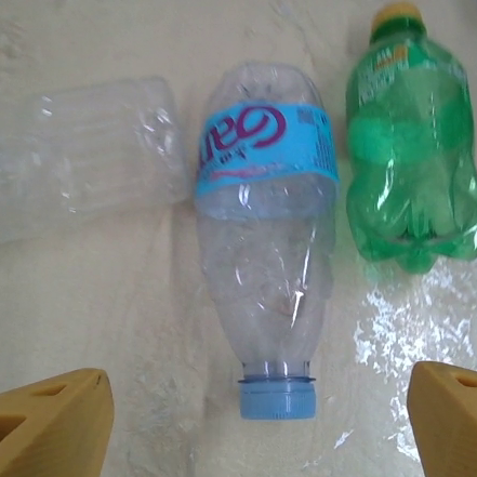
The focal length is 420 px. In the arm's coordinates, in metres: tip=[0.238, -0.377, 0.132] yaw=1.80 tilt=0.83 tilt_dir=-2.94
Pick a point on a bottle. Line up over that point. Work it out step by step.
Bottle: pixel (416, 203)
Going straight down, the gripper lands at: (249, 388)
Offset right in the picture ≈ 0.069 m
Offset up in the picture ≈ 0.073 m
Picture right, in the arm's axes = (cos(yaw), sin(yaw)) = (cos(1.80), sin(1.80)) = (-0.227, 0.974)
Picture up, in the arm's axes = (-sin(yaw), cos(yaw)) = (-0.974, -0.227)
Move = offset right * picture right + offset up * picture up = 0.069 * (-0.227, 0.974) + 0.073 * (-0.974, -0.227) = (-0.087, 0.051) m
New position = tip + move = (0.238, -0.377) + (-0.087, 0.051) = (0.151, -0.326) m
Distance to move = sqrt((-0.087)^2 + 0.051^2) = 0.101 m
Lined up to begin with (within 0.02 m)? 0.101 >= 0.02, so no
